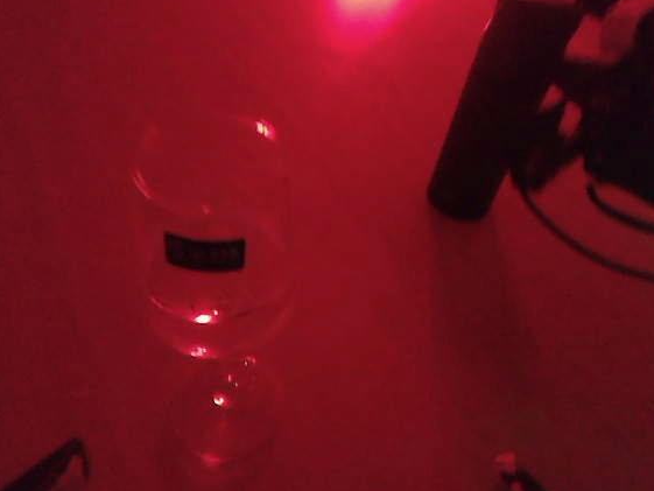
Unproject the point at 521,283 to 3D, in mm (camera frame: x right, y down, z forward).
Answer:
(172, 34, 462)

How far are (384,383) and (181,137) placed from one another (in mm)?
249

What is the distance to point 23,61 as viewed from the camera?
59.3cm

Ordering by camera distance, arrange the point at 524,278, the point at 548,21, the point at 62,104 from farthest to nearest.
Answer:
the point at 62,104
the point at 524,278
the point at 548,21

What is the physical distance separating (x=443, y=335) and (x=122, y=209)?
0.297 metres

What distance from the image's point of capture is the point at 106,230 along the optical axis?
1.496ft

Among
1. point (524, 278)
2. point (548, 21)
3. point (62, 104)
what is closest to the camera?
point (548, 21)

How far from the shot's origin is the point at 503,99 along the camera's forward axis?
1.292ft

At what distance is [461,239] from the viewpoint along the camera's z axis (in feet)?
1.606

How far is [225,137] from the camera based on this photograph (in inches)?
8.46

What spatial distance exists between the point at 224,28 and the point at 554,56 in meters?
0.452

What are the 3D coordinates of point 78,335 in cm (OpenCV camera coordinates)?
(-18.1, 6.6, 39.2)

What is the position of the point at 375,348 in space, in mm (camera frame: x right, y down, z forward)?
(38, 79, 407)

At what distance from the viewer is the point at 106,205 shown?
47.3 centimetres

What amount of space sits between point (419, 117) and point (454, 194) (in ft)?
0.520

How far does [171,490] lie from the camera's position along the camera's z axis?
0.330 meters

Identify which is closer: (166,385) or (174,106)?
(166,385)

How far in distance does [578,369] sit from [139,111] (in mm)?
482

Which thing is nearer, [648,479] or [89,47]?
[648,479]

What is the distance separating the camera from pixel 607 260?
491 millimetres

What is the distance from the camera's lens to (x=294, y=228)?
0.478 meters

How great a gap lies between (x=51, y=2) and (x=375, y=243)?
0.527 m
